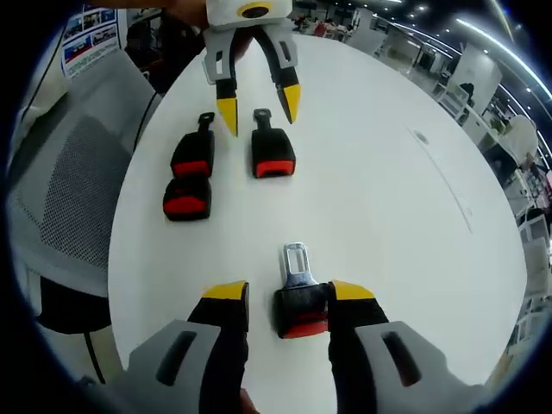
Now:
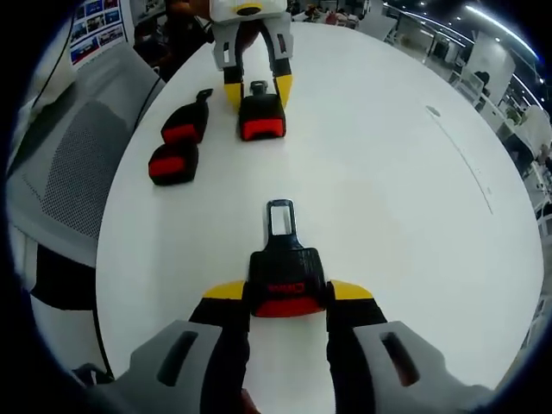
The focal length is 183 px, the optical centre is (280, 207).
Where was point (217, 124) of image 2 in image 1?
[225, 155]
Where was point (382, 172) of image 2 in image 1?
[378, 207]
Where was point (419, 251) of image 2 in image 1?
[408, 274]
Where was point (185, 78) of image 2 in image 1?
[182, 94]
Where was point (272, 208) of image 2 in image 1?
[288, 250]
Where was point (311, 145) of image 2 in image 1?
[317, 182]
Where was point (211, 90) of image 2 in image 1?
[213, 115]
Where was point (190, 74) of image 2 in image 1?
[187, 90]
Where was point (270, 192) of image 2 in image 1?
[284, 232]
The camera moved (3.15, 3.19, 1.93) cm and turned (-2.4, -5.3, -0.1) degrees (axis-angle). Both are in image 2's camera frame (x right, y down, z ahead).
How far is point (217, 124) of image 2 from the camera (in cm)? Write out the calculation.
In image 1: (225, 155)
Lens distortion: too large to triangulate
Estimated depth ≈ 22.3 cm
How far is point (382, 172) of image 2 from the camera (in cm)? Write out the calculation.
In image 1: (378, 207)
Lens distortion: too large to triangulate
Estimated depth ≈ 18.9 cm
